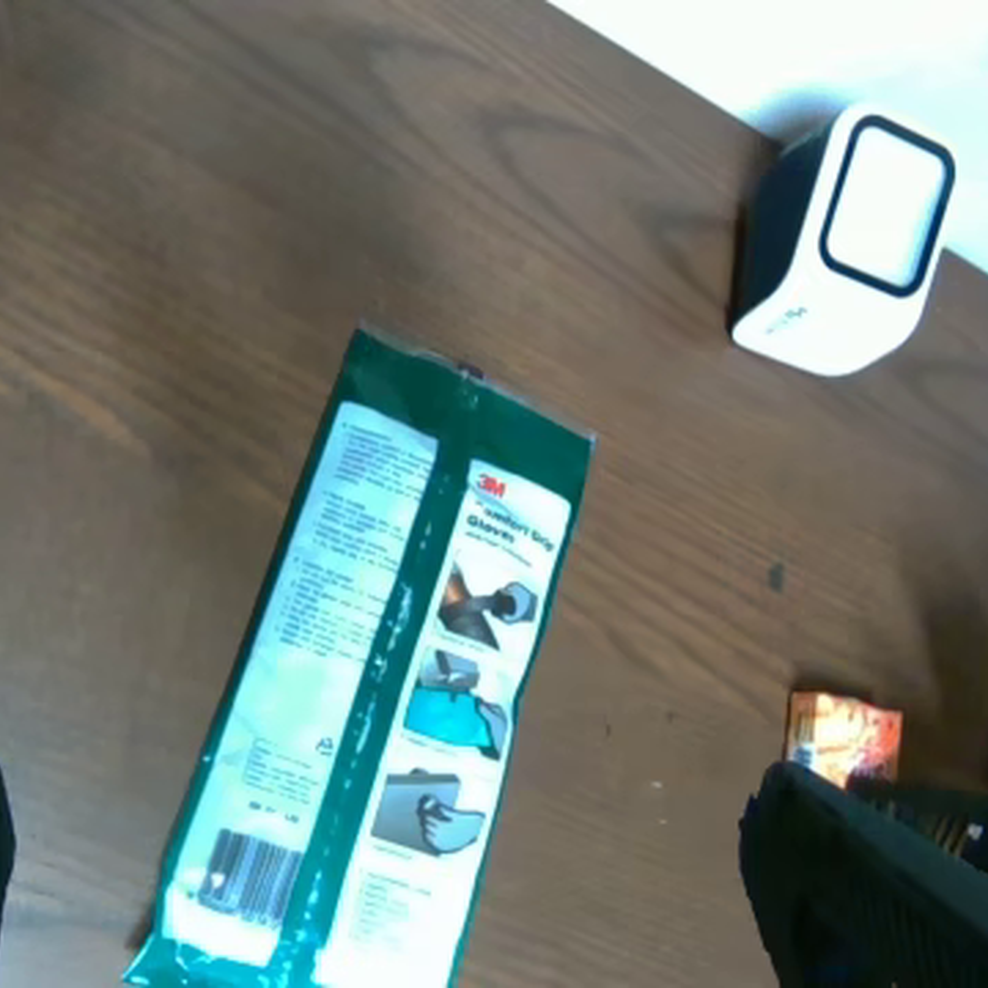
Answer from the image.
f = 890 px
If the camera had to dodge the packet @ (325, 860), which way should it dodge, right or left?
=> right
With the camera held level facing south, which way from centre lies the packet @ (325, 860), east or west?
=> east
